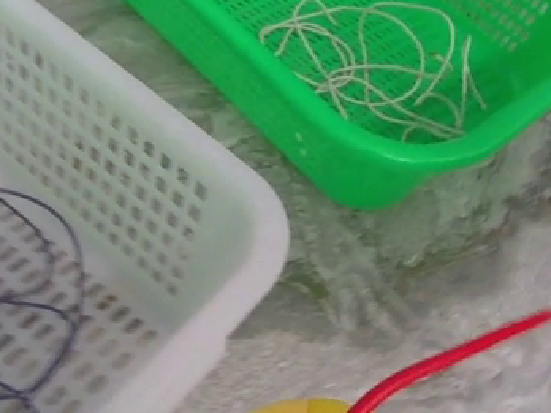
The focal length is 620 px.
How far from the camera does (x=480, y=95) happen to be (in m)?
0.447

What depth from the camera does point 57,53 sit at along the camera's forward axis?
0.922 ft

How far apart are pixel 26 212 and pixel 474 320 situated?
0.838 feet

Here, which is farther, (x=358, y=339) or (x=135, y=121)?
(x=358, y=339)

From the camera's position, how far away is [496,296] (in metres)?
0.359

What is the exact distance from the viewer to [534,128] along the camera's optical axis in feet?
1.450

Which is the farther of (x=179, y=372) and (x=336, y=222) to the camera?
(x=336, y=222)

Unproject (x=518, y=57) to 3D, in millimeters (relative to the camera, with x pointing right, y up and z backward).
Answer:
(181, 111, -455)

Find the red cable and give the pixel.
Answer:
[480, 341]

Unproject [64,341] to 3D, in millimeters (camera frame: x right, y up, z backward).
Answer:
(-102, -65, -305)

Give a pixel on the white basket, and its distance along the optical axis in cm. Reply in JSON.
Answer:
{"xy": [68, 122], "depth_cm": 30.1}

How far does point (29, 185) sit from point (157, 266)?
0.094m

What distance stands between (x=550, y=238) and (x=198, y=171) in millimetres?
246

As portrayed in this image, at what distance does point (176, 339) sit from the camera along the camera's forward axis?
21.1cm

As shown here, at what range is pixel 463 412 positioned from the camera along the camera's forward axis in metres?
0.317

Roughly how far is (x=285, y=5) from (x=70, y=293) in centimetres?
27.4

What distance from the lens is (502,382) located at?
12.96 inches

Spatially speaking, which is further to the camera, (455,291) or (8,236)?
(455,291)

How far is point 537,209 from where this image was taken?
39.9 centimetres
